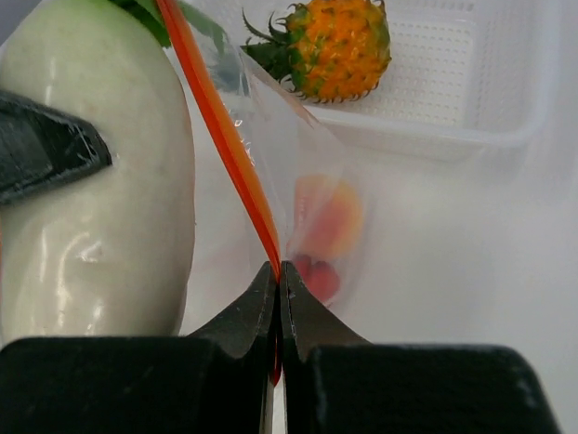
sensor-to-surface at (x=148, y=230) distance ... 10 centimeters
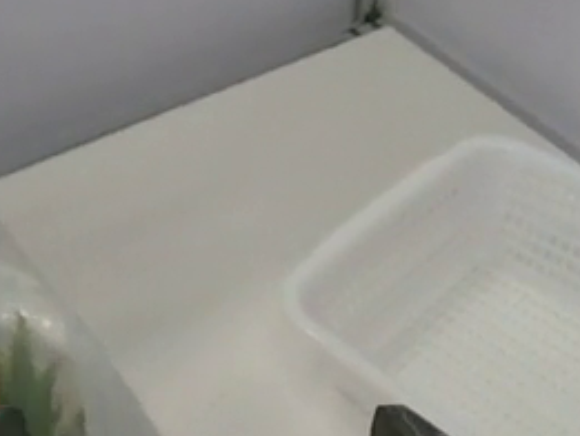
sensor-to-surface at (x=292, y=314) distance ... 60 centimeters
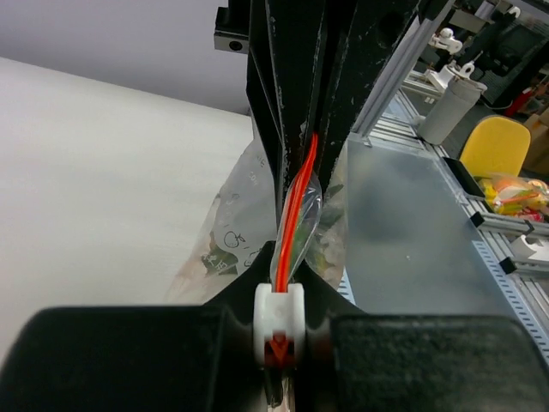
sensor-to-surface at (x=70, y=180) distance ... 47 centimeters
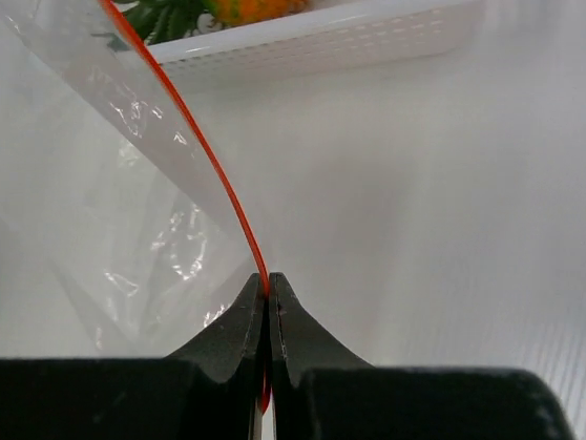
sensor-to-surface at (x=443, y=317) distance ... 26 centimeters
